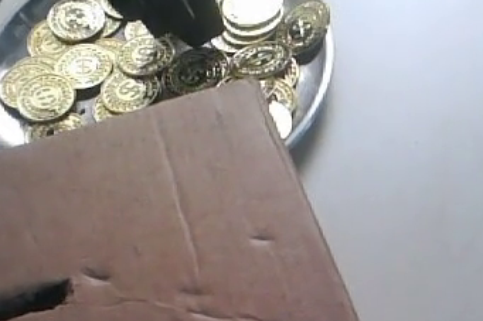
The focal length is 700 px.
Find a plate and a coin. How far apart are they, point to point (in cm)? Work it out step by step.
Plate: at (0, 127), depth ≈ 40.0 cm
Coin: at (75, 20), depth ≈ 43.6 cm
Offset across the image ≈ 8.3 cm
Depth offset = 43.6 − 40.0 = 3.6 cm
Distance = √(offset across the image² + depth offset²) = √(8.3² + 3.6²) = 9.0 cm
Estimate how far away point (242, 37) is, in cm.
40.7
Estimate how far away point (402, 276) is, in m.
0.322
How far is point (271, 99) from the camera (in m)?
0.374
